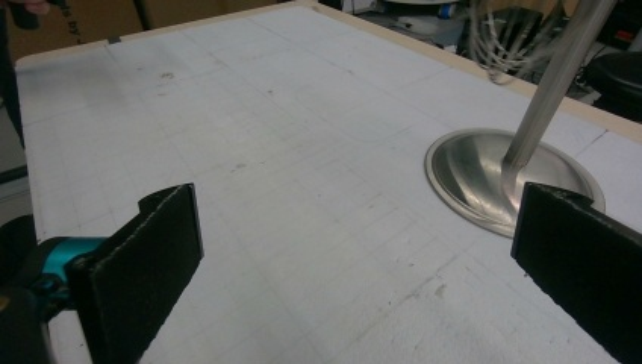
- Which one is closer to the lens, the spot at (607, 137) or the spot at (18, 84), in this image?
- The spot at (607, 137).
- How far away from the viewer does the spot at (129, 28) sit?
- ~171.9 centimetres.
- Guess how far the spot at (400, 240) is from the lens.
- ~24.0 centimetres.
- i need the depth for the spot at (203, 62)
- ~48.5 centimetres.
- Which of these is closer to the viewer: the spot at (439, 126) or the spot at (164, 272)?
- The spot at (164, 272).
